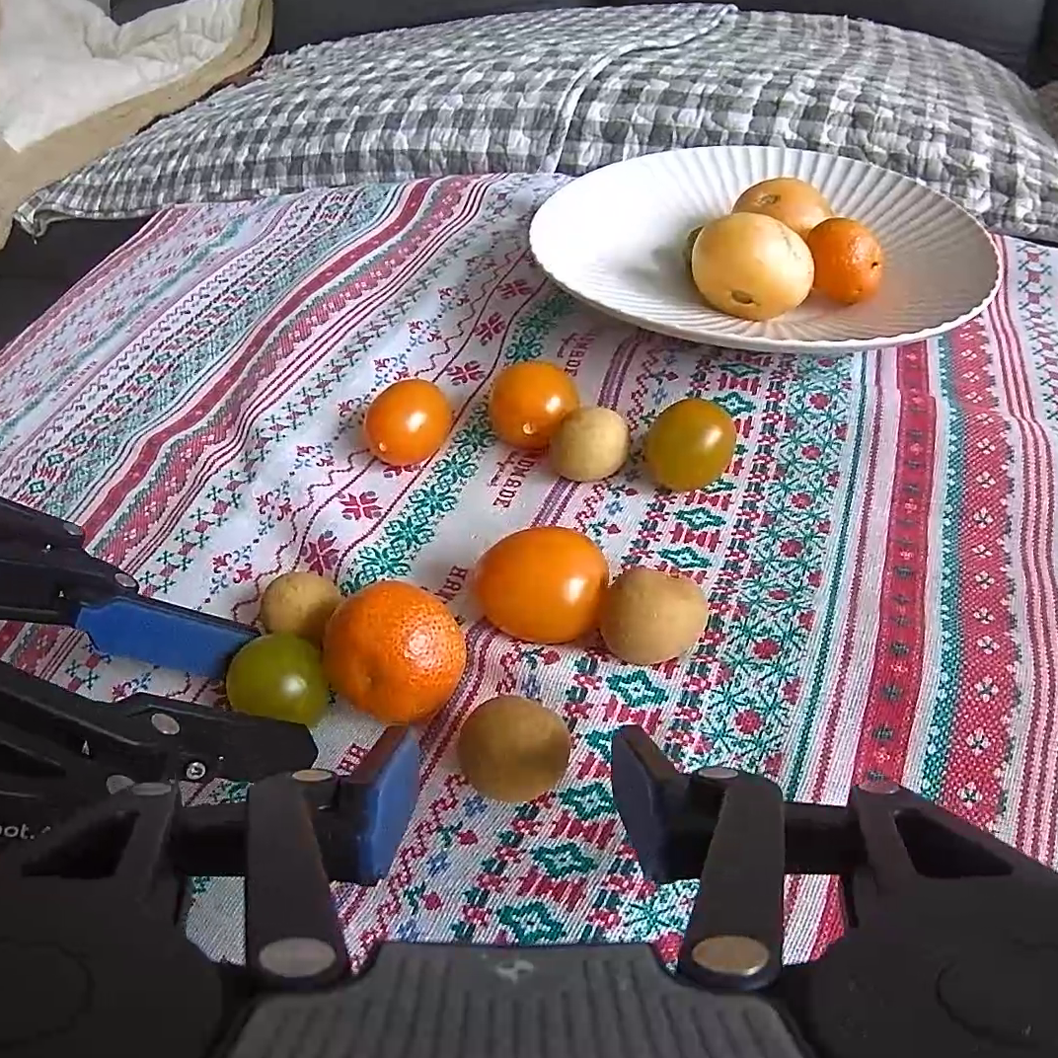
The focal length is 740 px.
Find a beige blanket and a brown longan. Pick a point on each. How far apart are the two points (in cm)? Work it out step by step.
Beige blanket: at (24, 68), depth ≈ 86.0 cm
Brown longan: at (512, 747), depth ≈ 16.7 cm
Offset across the image ≈ 128.8 cm
Depth offset = 86.0 − 16.7 = 69.3 cm
Straight-line distance = √(offset across the image² + depth offset²) = √(128.8² + 69.3²) = 146.3 cm
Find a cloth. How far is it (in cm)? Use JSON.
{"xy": [1012, 544], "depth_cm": 20.0}
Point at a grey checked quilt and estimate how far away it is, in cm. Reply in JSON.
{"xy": [518, 89], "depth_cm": 42.6}
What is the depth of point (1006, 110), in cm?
37.0
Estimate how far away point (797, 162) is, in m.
0.333
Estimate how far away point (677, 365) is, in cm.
26.9
